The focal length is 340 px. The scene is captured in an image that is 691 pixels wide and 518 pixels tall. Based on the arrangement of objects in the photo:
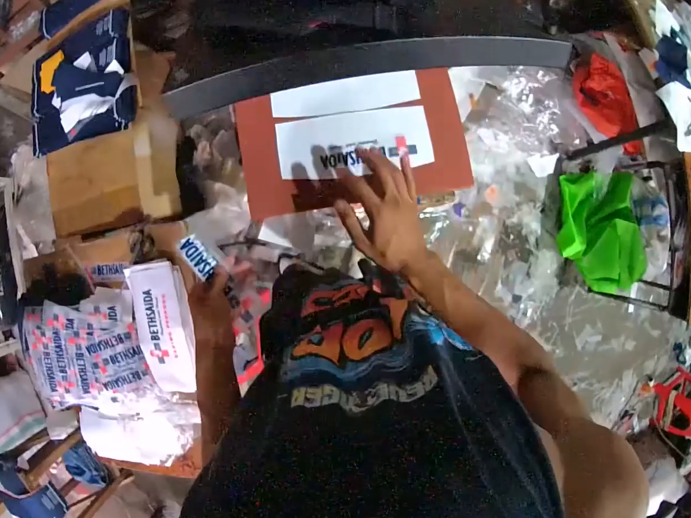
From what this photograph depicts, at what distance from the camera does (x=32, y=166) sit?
51.46 inches

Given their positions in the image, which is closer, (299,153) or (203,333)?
(203,333)

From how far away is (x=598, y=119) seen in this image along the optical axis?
109.0 cm

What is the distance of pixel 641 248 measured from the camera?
128.0 centimetres

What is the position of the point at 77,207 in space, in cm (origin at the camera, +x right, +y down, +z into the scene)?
(-80.3, -15.7, 79.4)

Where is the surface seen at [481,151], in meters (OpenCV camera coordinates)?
(0.590, -0.460, 1.344)

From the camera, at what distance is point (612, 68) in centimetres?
97.5

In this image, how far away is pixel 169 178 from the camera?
114.9 centimetres

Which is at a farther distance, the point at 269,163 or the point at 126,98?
the point at 126,98

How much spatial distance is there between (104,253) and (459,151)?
2.570ft

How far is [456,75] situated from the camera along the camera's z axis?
1.42 meters

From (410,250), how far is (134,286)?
565 millimetres

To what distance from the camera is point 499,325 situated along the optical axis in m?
0.42

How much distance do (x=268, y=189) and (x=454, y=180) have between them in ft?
1.05

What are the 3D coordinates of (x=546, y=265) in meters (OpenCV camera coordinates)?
(0.937, 0.028, 1.404)

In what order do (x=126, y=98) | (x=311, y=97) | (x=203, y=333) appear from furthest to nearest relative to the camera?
(x=126, y=98), (x=311, y=97), (x=203, y=333)

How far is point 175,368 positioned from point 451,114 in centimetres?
72.0

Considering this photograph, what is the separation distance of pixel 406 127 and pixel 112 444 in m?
1.07

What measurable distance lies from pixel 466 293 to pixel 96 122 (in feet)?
3.22

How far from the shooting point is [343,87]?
53.8cm

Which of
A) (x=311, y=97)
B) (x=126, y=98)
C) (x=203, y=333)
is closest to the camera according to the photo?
(x=203, y=333)

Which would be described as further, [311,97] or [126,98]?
[126,98]

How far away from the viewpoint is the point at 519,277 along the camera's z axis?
1.41 m
